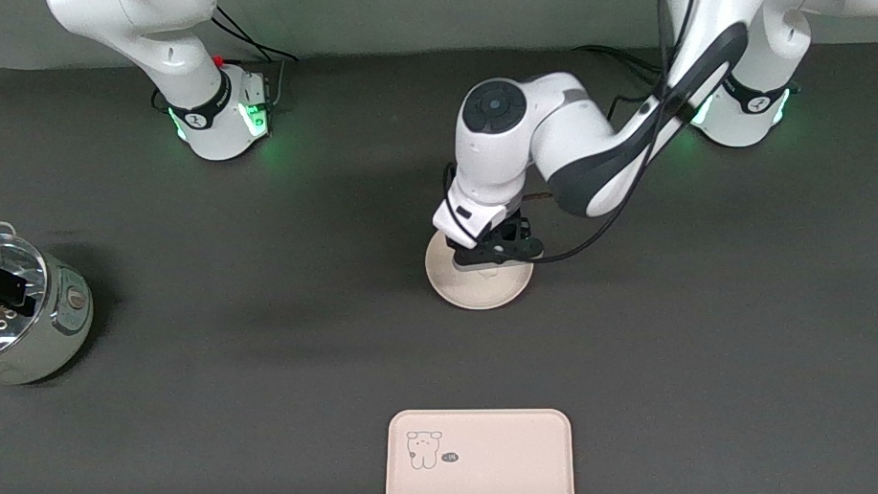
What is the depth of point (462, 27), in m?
1.296
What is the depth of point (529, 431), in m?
1.048
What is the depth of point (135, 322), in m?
1.152
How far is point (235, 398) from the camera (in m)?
1.089
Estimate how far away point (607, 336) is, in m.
1.103
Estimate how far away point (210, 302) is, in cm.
116.1
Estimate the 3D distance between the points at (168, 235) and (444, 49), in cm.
68.8
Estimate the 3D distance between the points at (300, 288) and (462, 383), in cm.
35.5
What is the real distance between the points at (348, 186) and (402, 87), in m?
0.251
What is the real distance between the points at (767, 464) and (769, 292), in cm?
31.1
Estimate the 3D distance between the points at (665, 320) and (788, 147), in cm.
45.0
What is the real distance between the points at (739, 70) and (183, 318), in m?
1.090
